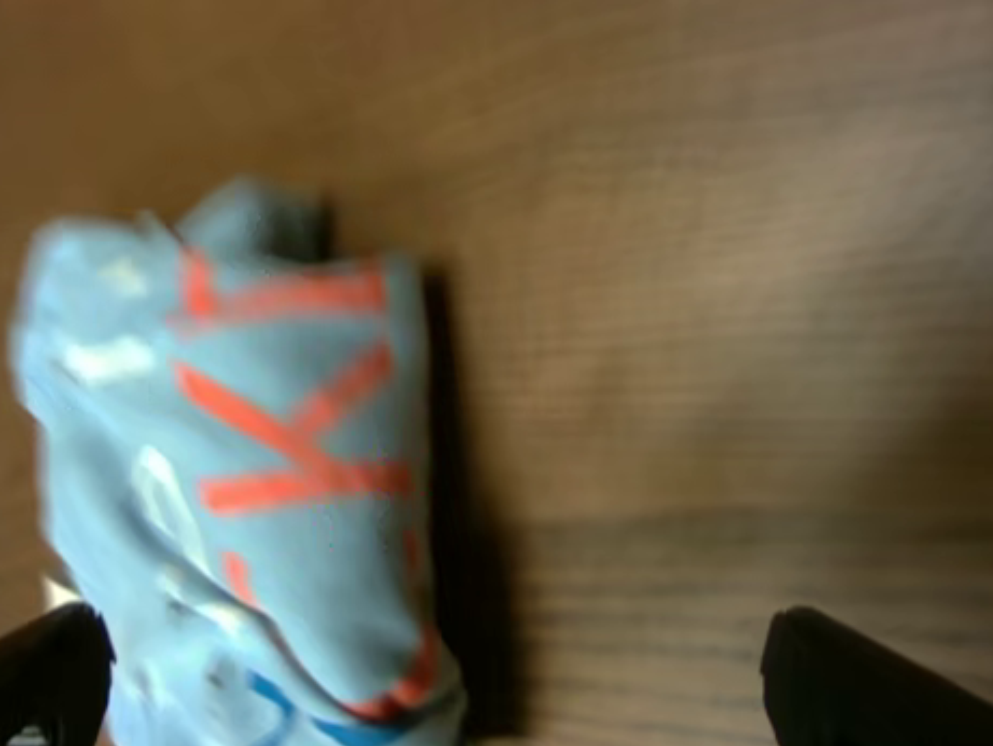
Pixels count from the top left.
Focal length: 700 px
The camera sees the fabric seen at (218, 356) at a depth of 17.4 centimeters.
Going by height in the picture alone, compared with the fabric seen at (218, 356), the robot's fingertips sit lower.
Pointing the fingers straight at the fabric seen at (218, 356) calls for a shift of 5.4 centimeters left and 0.5 centimeters up.
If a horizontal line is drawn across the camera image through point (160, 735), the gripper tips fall above it.
